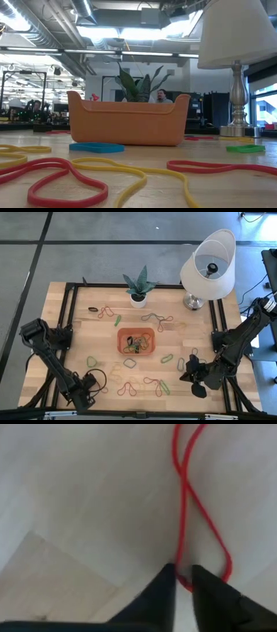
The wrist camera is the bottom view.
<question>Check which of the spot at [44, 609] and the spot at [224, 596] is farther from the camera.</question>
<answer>spot at [44, 609]</answer>
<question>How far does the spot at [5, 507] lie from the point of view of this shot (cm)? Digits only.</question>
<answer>8.8</answer>
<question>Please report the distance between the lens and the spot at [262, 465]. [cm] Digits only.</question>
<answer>7.8</answer>
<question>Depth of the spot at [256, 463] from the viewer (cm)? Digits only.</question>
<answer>7.8</answer>
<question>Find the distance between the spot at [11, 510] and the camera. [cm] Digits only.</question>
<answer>8.8</answer>
